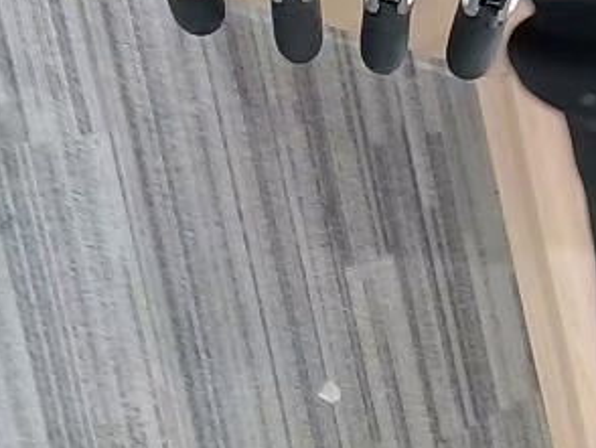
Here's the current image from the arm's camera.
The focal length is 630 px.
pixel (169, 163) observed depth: 661 millimetres
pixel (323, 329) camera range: 734 millimetres
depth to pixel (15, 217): 588 millimetres
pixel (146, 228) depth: 645 millimetres
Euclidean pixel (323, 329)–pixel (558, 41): 683 millimetres
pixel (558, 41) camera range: 66 millimetres
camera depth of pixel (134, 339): 631 millimetres
